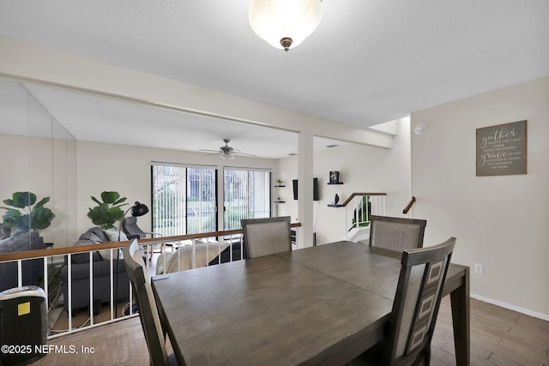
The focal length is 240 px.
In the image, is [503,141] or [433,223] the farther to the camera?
[433,223]

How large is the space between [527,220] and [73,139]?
6.89 meters

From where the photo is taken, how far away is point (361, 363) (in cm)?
111

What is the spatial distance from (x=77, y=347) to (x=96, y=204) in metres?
3.92

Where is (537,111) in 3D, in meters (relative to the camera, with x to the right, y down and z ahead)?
(2.61, -0.72, 2.39)

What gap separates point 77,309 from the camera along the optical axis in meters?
2.97

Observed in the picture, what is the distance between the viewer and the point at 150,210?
18.5 ft

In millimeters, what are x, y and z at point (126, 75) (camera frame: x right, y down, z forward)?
(-1260, -921, 2049)

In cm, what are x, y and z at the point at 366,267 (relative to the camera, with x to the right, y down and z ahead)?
(61, 57, 160)

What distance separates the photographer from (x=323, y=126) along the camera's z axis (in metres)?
3.49

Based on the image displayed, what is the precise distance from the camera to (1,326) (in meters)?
1.66

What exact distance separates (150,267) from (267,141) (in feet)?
10.8

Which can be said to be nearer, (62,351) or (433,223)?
(62,351)

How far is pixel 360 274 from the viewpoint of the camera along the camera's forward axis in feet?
4.84

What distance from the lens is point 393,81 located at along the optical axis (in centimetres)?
238

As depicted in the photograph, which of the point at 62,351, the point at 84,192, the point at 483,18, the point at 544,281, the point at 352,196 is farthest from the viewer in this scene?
the point at 84,192

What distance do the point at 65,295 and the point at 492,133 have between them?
519 cm

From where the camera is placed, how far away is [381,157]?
464cm

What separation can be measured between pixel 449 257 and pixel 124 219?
550 cm

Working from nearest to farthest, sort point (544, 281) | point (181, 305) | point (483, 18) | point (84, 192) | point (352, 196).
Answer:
point (181, 305) < point (483, 18) < point (544, 281) < point (352, 196) < point (84, 192)

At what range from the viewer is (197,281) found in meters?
1.36

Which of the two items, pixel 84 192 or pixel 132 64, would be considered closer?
pixel 132 64

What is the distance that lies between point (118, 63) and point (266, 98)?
55.5 inches
